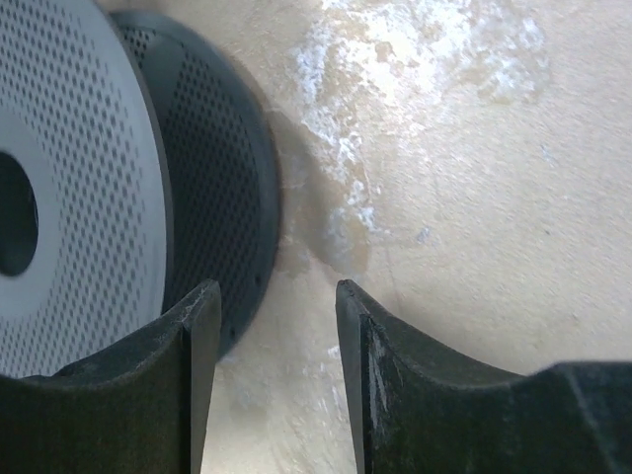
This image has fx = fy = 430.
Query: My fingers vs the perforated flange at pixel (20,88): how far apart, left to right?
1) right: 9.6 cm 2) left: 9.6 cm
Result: 2) left: 9.6 cm
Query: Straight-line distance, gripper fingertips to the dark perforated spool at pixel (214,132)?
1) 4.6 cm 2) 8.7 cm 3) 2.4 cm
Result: 2) 8.7 cm
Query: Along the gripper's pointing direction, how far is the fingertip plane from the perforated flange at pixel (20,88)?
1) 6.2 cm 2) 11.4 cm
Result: 1) 6.2 cm
